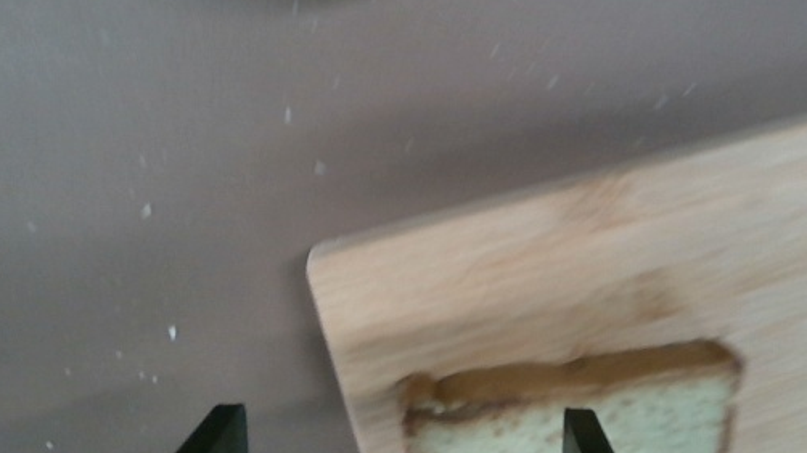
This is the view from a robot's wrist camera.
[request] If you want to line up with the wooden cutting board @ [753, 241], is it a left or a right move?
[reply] Right.
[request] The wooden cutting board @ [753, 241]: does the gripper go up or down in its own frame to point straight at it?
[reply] Up.
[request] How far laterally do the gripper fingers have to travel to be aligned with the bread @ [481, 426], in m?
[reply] 0.02 meters to the right.
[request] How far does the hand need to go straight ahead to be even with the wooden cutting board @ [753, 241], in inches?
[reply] 2 inches.
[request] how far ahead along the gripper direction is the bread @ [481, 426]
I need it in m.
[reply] 0.03 meters.
